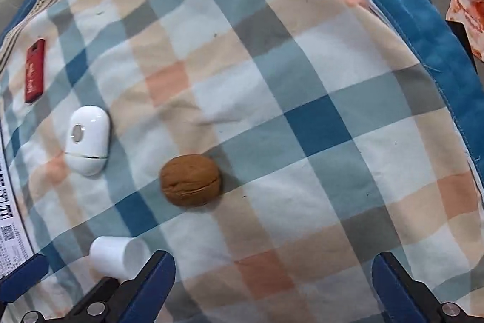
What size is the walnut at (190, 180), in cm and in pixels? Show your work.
Real size: about 3.5 cm
Edges: (188, 154), (194, 207)
Size in the image = sqrt((194 - 188)^2 + (207 - 154)^2) = 53 px
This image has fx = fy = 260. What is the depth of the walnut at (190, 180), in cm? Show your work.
Distance from the camera = focal length * real size / size in the image = 260 * 3.5 / 53 = 17.2 cm
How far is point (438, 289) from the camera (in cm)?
16.3
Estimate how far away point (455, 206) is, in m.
0.153
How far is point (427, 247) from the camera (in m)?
0.159
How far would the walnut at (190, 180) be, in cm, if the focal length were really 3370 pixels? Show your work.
Distance from the camera = focal length * real size / size in the image = 3370 * 3.5 / 53 = 222.5 cm
